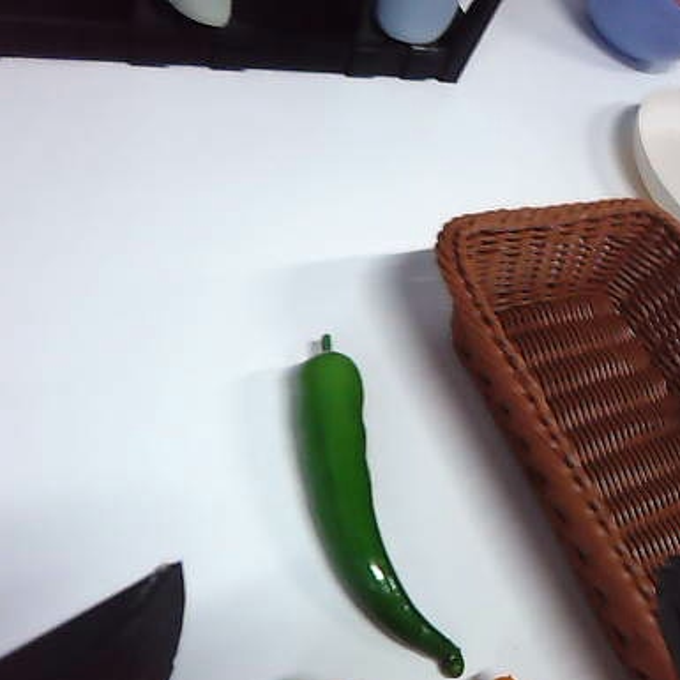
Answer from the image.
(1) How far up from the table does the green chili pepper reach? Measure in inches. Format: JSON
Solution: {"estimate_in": 1.2}
